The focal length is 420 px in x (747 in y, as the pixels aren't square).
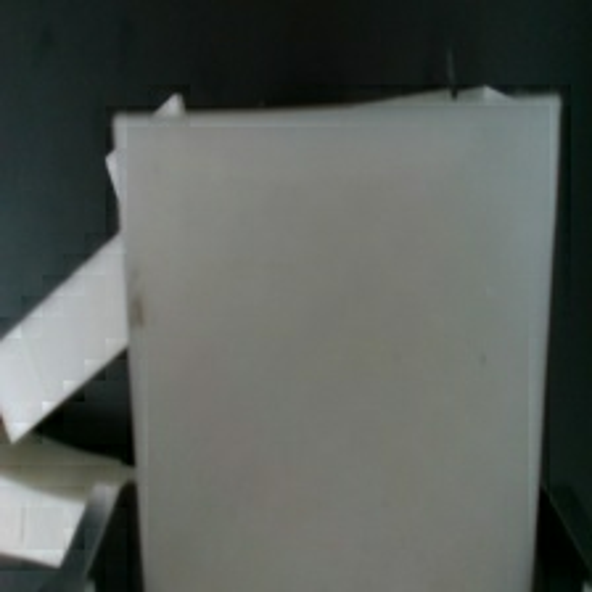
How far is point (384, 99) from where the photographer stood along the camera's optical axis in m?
0.217

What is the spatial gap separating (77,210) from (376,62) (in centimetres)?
15.8

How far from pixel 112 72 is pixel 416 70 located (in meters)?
0.153

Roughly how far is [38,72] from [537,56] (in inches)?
9.94

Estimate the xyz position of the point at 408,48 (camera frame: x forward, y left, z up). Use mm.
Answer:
(214, -55, 70)

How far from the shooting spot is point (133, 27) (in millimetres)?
205

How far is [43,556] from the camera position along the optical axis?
204 millimetres

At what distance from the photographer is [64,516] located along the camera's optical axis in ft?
0.667

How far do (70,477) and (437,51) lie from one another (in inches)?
8.83

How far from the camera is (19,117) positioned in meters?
0.206

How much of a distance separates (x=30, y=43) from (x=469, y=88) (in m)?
0.220

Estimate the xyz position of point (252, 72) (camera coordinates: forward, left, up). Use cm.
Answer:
(21.1, 2.4, 6.2)

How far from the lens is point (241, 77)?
211 mm

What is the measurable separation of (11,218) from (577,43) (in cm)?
29.5

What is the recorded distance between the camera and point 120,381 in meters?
0.225

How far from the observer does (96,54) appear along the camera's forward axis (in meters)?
0.205

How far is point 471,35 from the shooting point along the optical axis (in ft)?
0.707

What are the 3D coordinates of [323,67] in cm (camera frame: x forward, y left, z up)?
(21.3, -1.2, 6.4)
